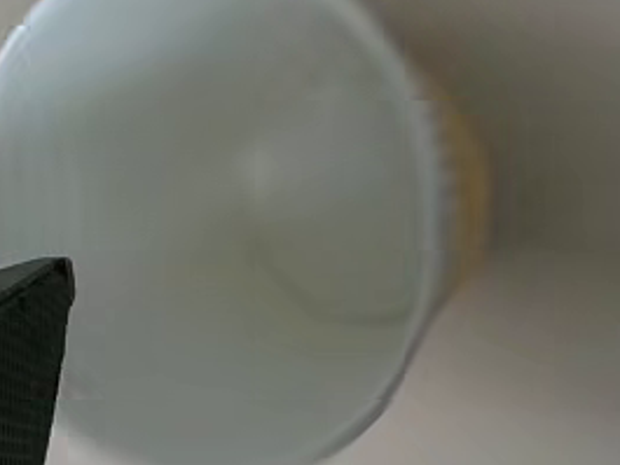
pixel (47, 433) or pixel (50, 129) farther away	pixel (50, 129)
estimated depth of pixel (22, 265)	0.099 metres
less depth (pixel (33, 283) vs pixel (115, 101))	pixel (33, 283)
